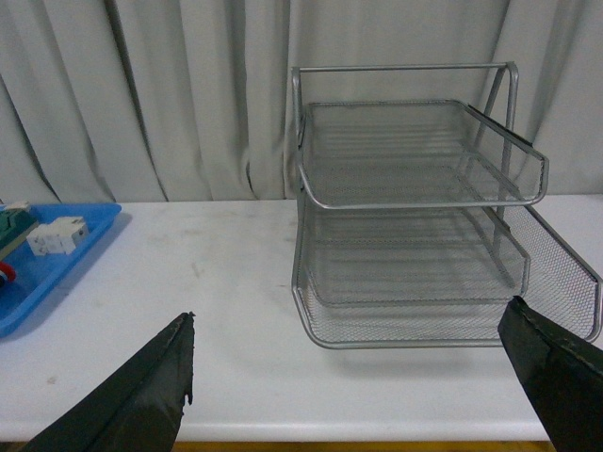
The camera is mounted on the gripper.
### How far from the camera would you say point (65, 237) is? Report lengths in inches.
23.1 in

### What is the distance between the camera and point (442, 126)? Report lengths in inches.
26.4 in

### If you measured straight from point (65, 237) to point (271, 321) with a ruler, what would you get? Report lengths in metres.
0.369 m

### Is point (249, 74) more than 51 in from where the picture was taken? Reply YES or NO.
NO

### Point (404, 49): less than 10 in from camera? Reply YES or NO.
NO

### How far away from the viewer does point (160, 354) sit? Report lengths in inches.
3.2 in

